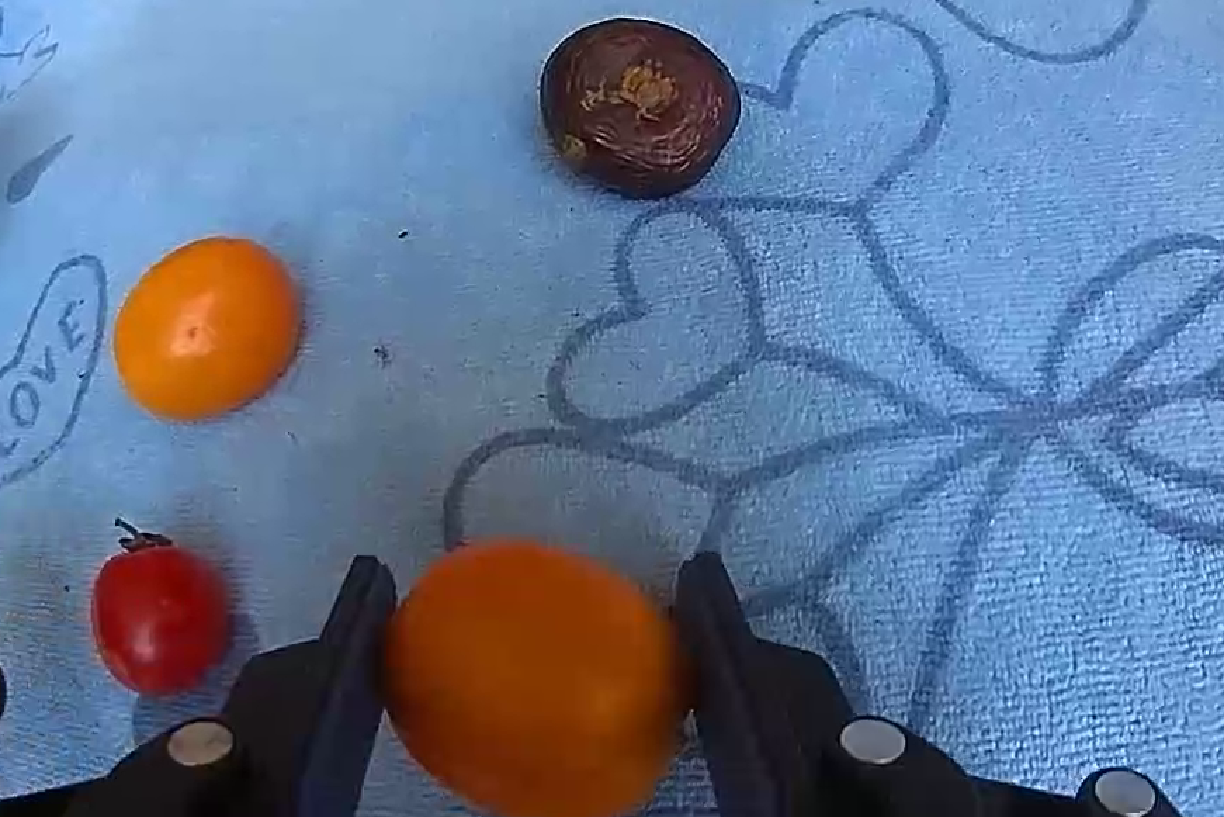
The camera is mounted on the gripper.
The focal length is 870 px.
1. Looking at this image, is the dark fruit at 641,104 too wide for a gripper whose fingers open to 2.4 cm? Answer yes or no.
yes
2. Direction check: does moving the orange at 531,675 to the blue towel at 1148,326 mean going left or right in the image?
right
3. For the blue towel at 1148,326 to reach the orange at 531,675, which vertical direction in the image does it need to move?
down
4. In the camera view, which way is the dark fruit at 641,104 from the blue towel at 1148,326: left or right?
left
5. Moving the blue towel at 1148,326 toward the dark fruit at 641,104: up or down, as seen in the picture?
up
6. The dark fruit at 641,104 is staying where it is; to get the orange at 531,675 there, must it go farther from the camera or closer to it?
farther
